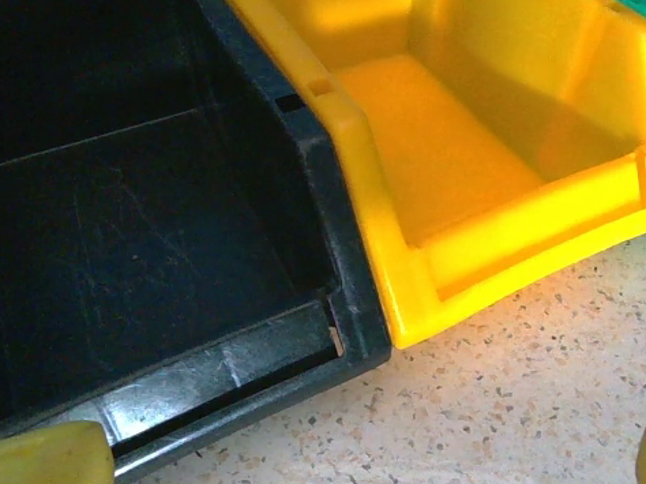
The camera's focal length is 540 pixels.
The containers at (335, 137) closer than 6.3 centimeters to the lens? no
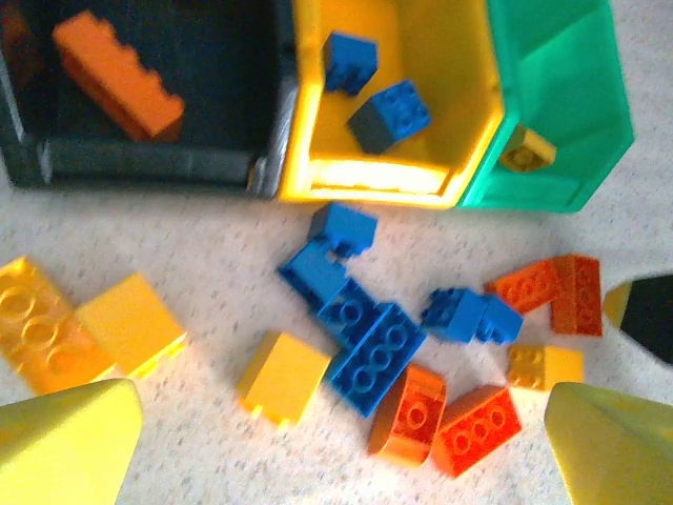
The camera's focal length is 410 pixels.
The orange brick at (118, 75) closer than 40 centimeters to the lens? yes
